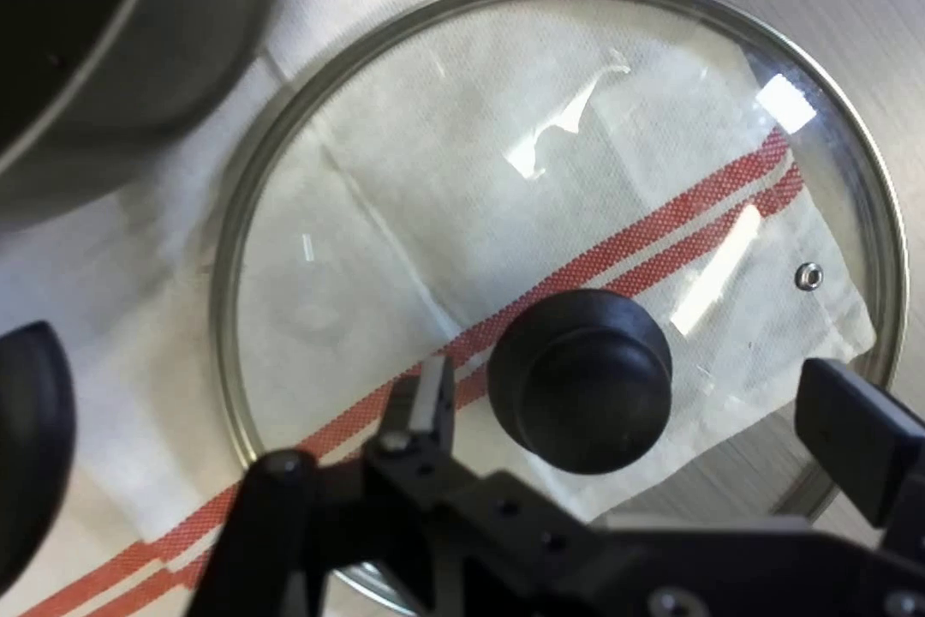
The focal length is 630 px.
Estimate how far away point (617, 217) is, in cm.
22.1
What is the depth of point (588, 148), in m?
0.215
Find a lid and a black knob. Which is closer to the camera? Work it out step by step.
Lid: at (535, 148), depth ≈ 21.4 cm
Black knob: at (581, 354), depth ≈ 17.6 cm
Compare the depths: 17.6 < 21.4
Answer: black knob
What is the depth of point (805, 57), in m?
0.211
